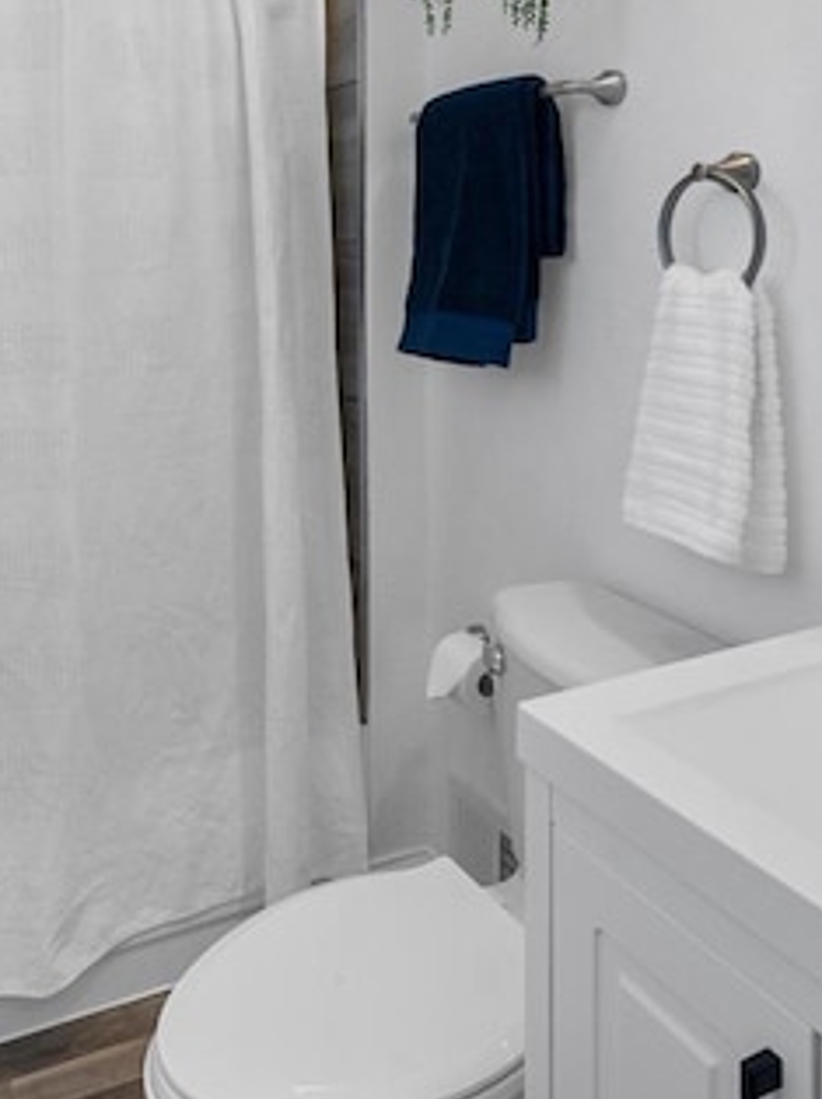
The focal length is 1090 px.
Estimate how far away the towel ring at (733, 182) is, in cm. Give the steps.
Edges: (746, 152), (746, 285)
Real span ≈ 16.0 cm
Span in the image = 285 - 152 = 133 px
Distance from the camera = focal length · real span / span in the image = 1090 · 16.0 / 133 = 131.1 cm
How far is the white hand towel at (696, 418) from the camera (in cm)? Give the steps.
Edges: (709, 271), (709, 562)
Real span ≈ 34.4 cm
Span in the image = 562 - 271 = 291 px
Distance from the camera = focal length · real span / span in the image = 1090 · 34.4 / 291 = 128.9 cm
